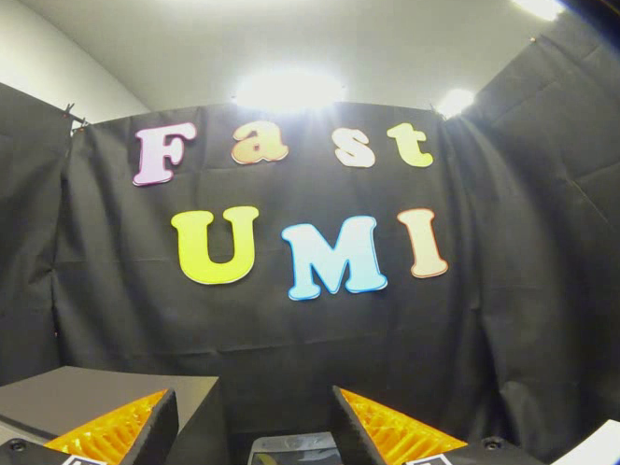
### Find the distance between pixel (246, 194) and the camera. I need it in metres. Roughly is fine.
Roughly 1.15m

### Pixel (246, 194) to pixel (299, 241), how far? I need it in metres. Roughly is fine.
Roughly 0.29m

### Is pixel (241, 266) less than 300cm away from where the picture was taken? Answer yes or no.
Yes

